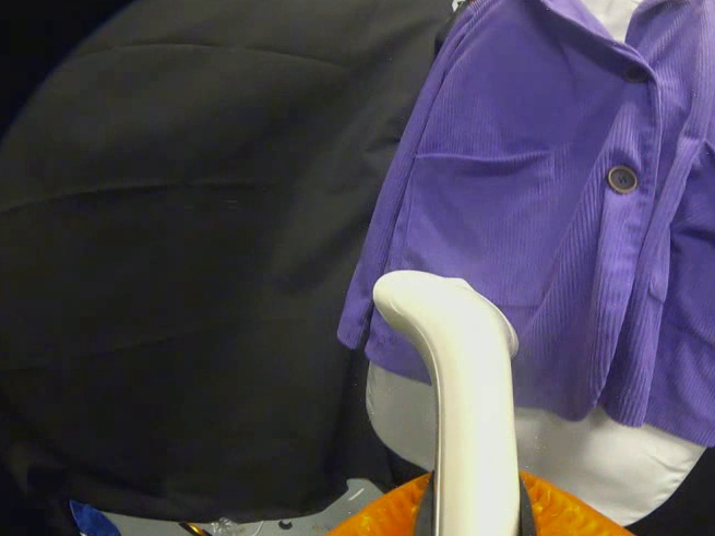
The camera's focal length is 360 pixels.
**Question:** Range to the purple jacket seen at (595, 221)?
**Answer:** Roughly 20.3 cm.

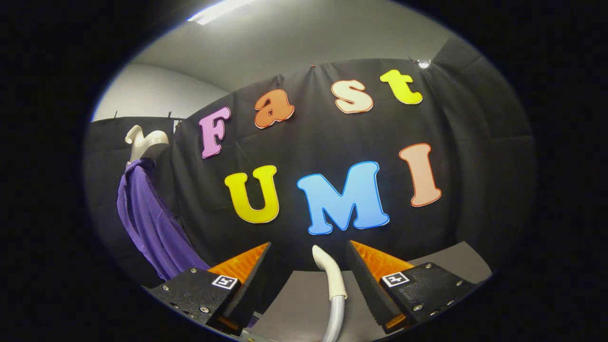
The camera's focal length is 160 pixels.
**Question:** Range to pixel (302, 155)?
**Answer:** Roughly 67.7 cm.

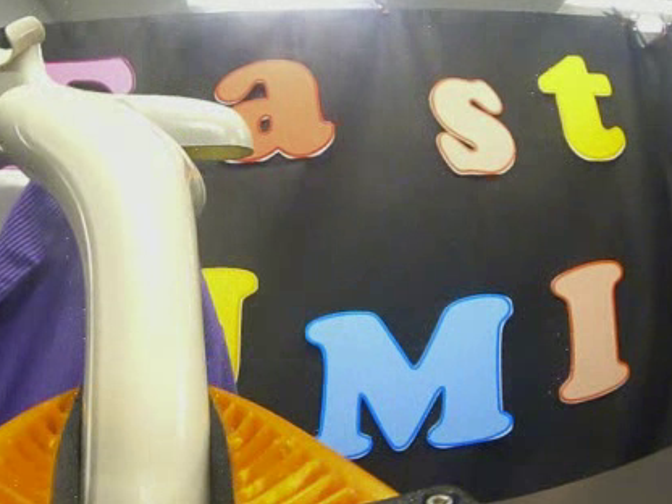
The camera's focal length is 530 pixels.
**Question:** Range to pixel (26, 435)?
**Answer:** Roughly 10.2 cm.

